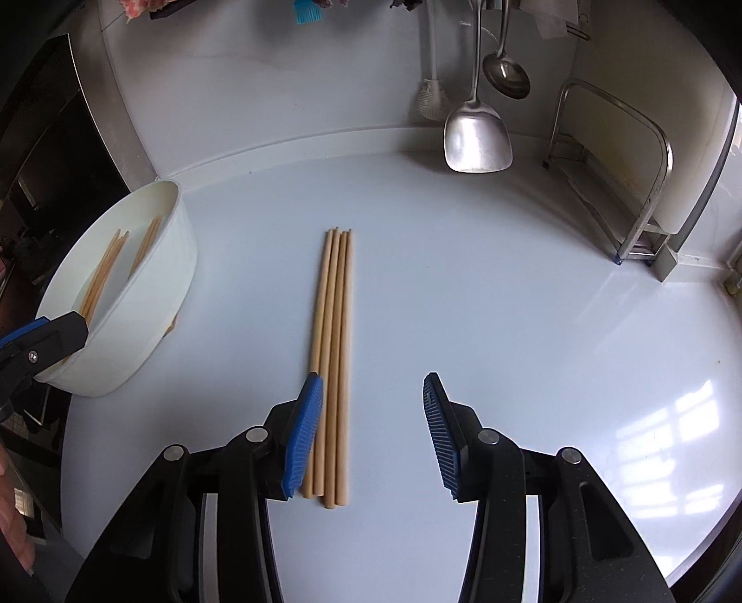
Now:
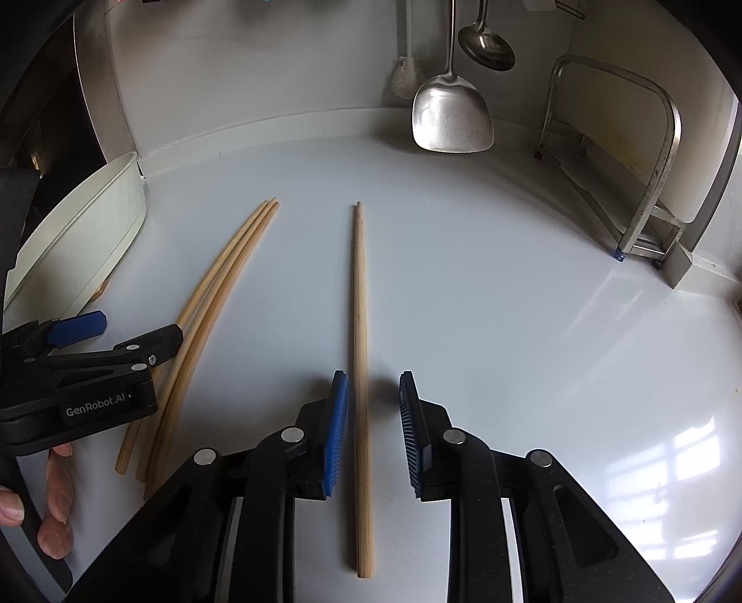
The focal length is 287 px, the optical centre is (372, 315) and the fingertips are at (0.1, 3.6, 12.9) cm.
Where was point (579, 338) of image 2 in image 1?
[586, 331]
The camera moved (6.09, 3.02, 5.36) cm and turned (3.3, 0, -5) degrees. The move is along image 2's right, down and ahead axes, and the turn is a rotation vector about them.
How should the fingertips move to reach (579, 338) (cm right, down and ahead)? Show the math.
Match in image 1: (586, 331)
Lens distortion: too large to triangulate
Estimated depth: about 14.2 cm
Right of the camera: about 12.7 cm
Down from the camera: about 1.4 cm
From the fingertips = (right, down, depth) - fingertips = (12.7, 1.4, 14.2) - (0.1, 3.6, 12.9) = (12.6, -2.2, 1.3) cm
Is that point where the fingertips would close? no
